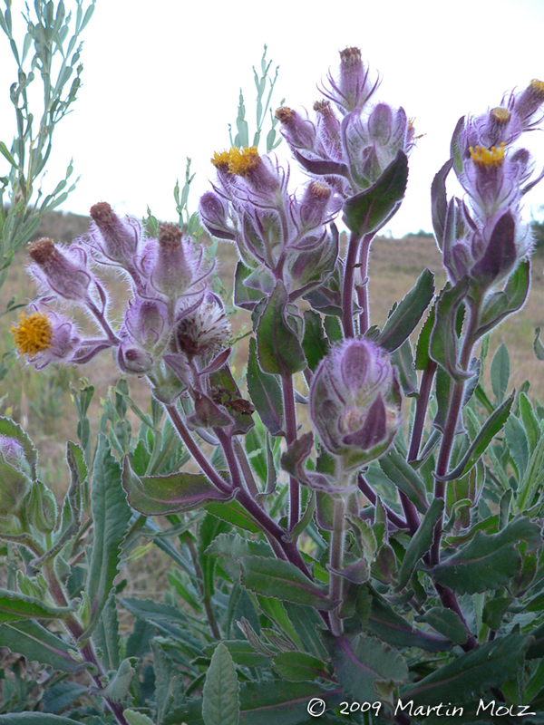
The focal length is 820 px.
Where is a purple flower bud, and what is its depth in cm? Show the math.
Location: (355, 401)
Edges: (354, 339), (357, 467)
Span in the image = √((357 − 354)² + (467 − 339)²) = 128 px
True span ≈ 3.2 cm
Depth = focal length × true span / span in the image = 820 × 3.2 / 128 = 20.5 cm
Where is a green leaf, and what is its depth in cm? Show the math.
Location: (106, 527)
Edges: (92, 629), (106, 439)
Span in the image = √((106 − 92)² + (629 − 439)²) = 191 px
True span ≈ 6.1 cm
Depth = focal length × true span / span in the image = 820 × 6.1 / 191 = 26.2 cm
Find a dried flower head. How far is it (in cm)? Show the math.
Location: (204, 328)
Edges: (185, 353), (221, 303)
Span in the image = √((221 − 185)² + (353 − 303)²) = 62 px
True span ≈ 1.7 cm
Depth = focal length × true span / span in the image = 820 × 1.7 / 62 = 22.5 cm
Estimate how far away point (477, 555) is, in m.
0.236
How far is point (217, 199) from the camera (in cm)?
26.2
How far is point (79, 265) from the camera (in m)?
0.245
